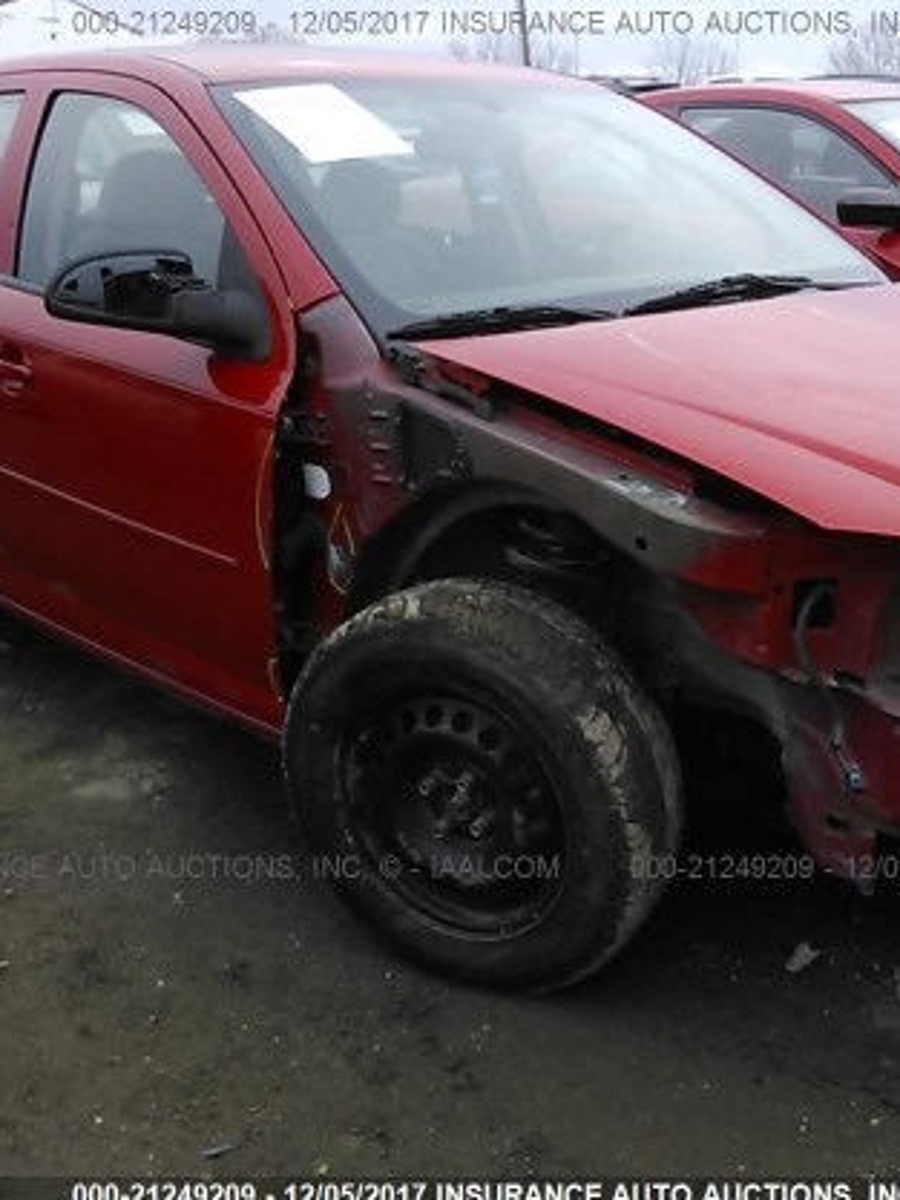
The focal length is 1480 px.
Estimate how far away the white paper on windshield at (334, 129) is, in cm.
314.3
